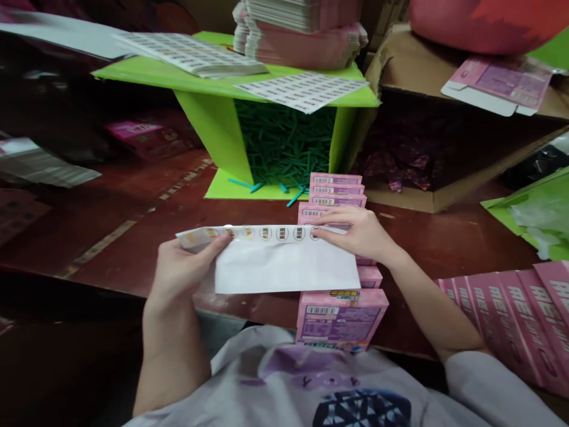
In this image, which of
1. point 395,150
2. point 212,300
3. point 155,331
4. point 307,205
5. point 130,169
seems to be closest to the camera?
point 155,331

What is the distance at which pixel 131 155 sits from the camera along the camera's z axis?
29.67 inches

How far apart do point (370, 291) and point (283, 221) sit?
1.129 ft

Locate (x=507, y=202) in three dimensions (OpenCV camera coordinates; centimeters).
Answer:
(76.0, -5.1, 48.8)

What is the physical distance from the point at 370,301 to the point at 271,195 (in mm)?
470

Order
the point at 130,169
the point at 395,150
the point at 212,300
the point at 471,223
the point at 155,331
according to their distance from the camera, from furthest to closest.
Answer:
the point at 130,169, the point at 395,150, the point at 471,223, the point at 212,300, the point at 155,331

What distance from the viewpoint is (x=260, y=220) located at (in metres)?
0.569

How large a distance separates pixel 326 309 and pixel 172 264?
0.727 feet

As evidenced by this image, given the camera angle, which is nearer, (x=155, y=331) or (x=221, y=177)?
(x=155, y=331)

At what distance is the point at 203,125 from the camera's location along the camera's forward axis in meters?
0.525

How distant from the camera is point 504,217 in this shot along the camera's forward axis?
1.661 feet

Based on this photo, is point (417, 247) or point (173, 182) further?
point (173, 182)

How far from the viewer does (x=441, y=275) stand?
16.40 inches

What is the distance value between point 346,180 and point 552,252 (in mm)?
721

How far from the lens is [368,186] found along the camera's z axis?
1.993 ft

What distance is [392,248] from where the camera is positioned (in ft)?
0.709

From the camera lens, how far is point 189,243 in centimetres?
28.3

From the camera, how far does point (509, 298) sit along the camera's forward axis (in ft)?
0.744

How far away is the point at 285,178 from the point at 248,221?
0.760 feet

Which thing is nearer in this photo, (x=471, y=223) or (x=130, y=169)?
(x=471, y=223)

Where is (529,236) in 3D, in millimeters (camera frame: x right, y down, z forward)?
(803, 100, 452)

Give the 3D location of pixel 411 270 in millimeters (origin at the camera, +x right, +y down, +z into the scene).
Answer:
(159, 96, 208)

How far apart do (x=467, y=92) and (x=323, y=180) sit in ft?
1.101
